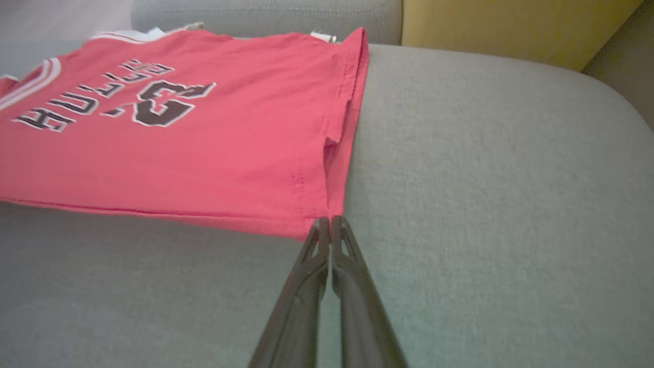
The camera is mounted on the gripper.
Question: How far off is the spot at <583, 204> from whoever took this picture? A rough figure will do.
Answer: About 210 mm.

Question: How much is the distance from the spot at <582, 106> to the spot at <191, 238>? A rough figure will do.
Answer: About 432 mm.

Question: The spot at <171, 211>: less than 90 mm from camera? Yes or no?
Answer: No.

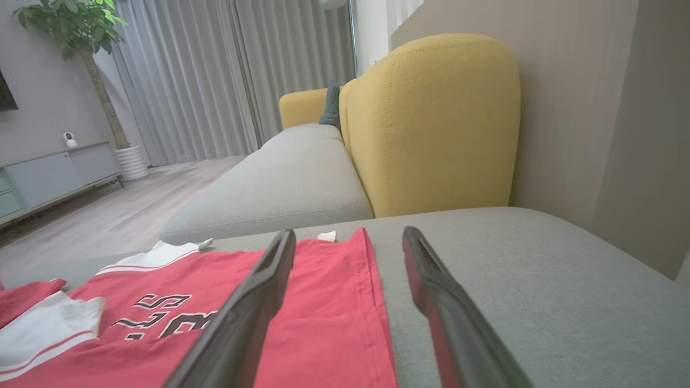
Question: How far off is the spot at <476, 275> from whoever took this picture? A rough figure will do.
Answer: About 300 mm.

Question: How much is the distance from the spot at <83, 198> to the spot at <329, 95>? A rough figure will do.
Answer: About 2613 mm.

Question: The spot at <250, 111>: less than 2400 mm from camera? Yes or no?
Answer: No.

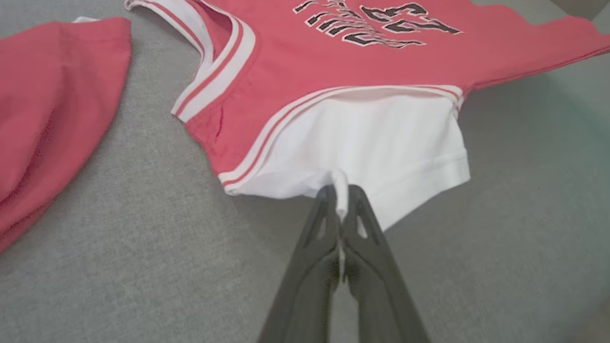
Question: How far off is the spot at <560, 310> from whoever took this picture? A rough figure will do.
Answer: About 253 mm.

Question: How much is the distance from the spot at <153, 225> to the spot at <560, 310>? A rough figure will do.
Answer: About 312 mm.

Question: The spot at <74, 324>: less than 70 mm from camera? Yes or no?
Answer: No.

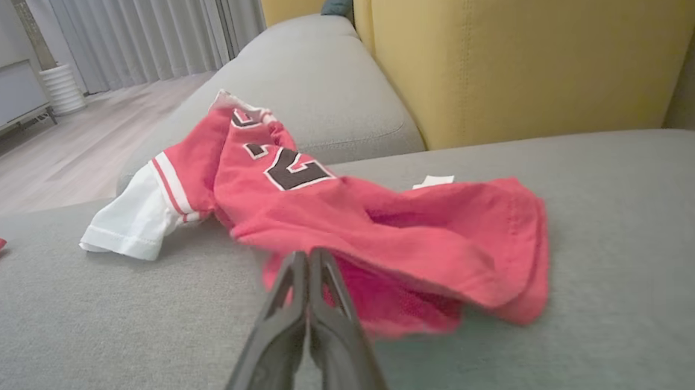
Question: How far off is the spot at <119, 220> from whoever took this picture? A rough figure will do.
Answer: About 294 mm.

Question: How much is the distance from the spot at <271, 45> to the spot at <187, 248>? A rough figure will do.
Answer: About 1451 mm.

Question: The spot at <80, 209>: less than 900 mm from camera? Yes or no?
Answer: Yes.

